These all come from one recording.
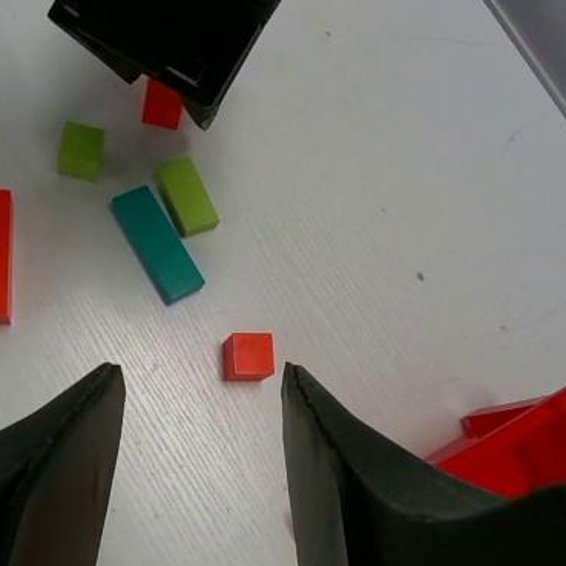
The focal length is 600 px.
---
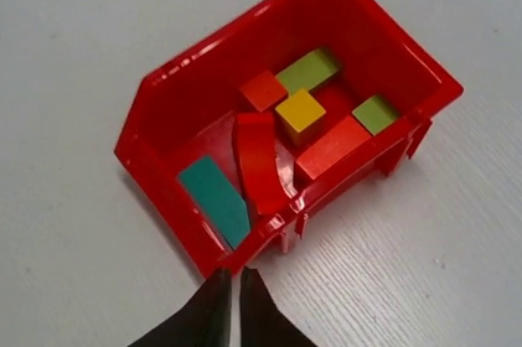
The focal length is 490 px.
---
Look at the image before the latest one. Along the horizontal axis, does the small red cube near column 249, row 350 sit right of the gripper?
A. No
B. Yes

B

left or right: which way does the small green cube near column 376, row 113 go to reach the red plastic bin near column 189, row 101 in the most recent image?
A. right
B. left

B

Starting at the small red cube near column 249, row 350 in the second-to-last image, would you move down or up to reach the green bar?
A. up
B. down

A

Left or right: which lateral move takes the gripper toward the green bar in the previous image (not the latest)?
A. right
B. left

B

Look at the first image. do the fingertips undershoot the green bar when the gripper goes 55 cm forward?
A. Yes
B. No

B

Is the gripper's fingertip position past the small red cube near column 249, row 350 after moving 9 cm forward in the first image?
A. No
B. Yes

A

